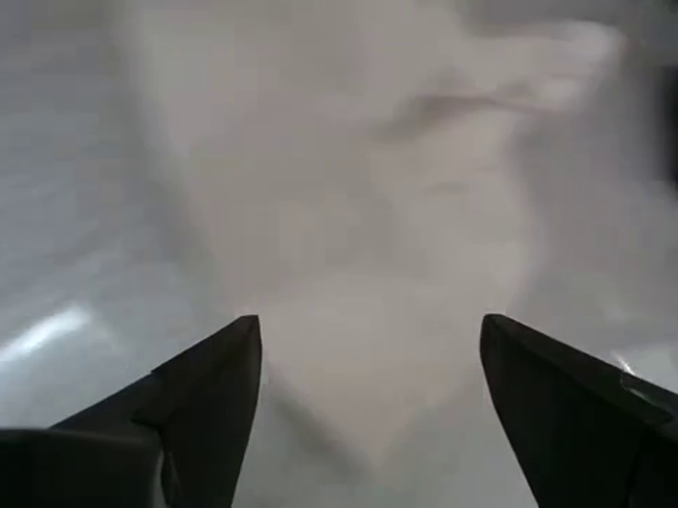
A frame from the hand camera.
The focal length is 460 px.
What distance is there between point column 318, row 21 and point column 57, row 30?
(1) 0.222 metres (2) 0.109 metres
(2) 0.109 metres
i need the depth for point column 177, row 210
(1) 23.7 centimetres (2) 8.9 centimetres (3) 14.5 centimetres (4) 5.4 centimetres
(3) 14.5 centimetres
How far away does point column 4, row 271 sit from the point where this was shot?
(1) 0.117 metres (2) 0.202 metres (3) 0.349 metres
(1) 0.117 metres
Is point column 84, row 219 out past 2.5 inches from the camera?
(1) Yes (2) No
(1) Yes
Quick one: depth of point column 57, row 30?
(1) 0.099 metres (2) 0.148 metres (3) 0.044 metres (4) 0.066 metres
(2) 0.148 metres
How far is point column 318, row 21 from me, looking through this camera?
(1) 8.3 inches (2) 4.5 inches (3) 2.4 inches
(1) 8.3 inches
